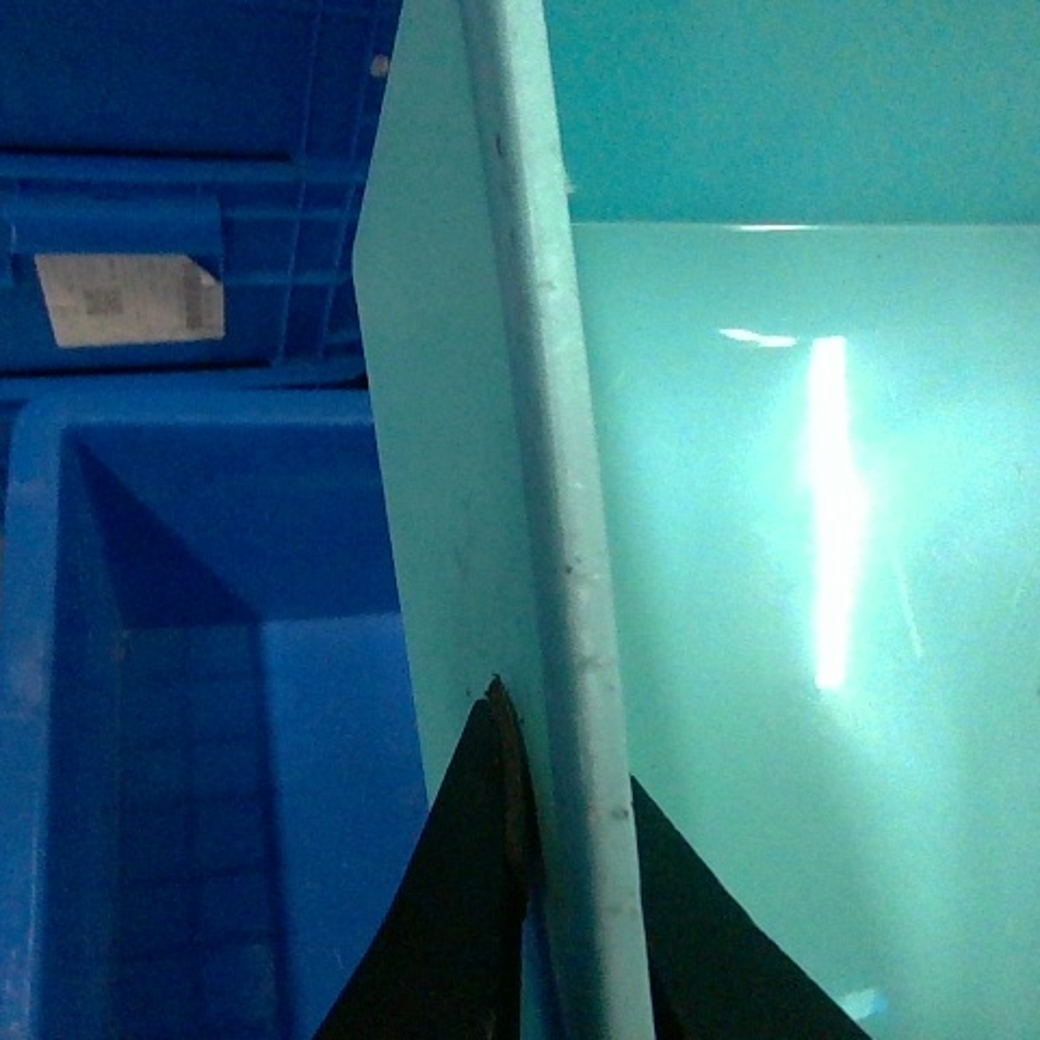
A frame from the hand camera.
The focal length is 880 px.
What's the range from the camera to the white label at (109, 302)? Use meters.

Looks like 0.482 m.

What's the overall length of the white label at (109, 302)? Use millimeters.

Estimated 93 mm.

